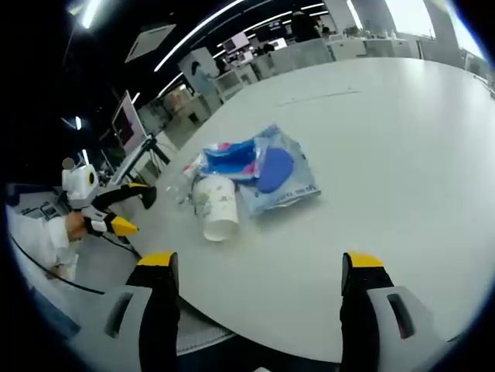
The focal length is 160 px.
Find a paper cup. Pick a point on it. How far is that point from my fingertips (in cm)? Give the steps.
Where the fingertips would meet: pixel (271, 247), depth ≈ 12.8 cm
Paper cup: pixel (213, 194), depth ≈ 22.9 cm
Forward = object depth - fingertip depth = 22.9 - 12.8 = 10.1 cm
Right of the fingertips ≈ -7.4 cm
Down from the fingertips ≈ -3.6 cm
Straight-line distance = √(forward² + right² + down²) = √(10.1² + (-7.4)² + (-3.6)²) = 13.0 cm
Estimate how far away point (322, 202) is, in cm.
20.6
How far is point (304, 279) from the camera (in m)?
0.150
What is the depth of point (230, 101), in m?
0.891
